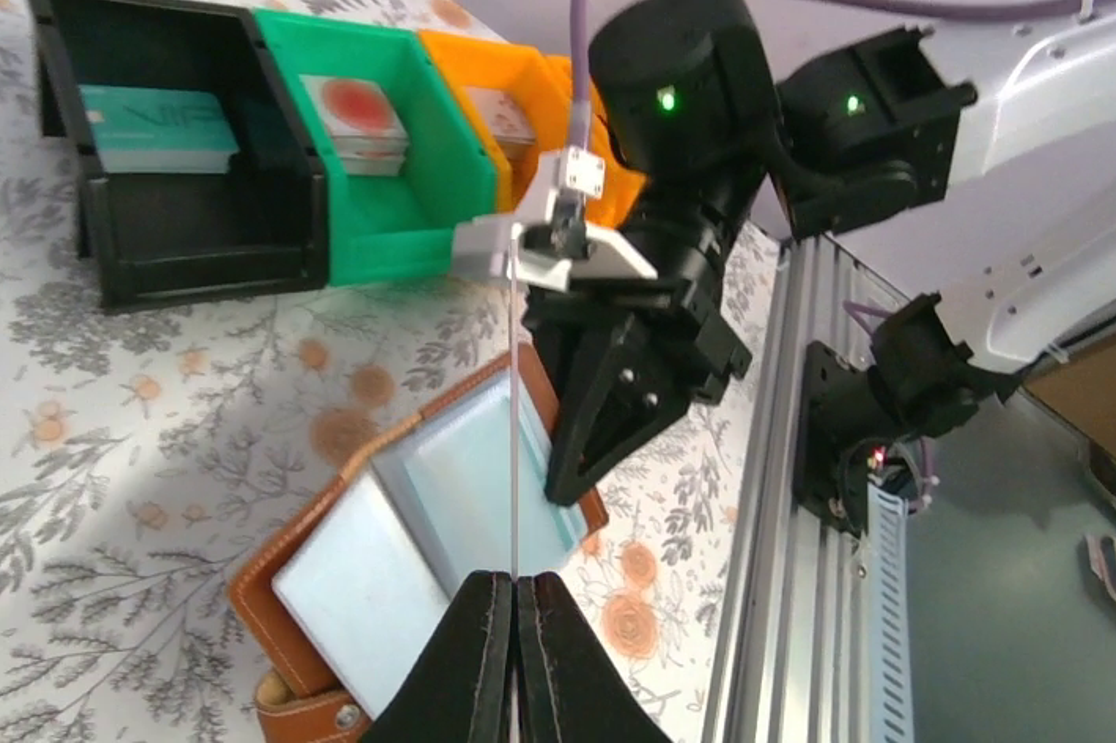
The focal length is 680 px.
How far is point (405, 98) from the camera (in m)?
0.499
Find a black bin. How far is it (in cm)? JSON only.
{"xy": [252, 247], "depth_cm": 36.9}
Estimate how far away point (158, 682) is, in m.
0.285
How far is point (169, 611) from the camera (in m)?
0.301
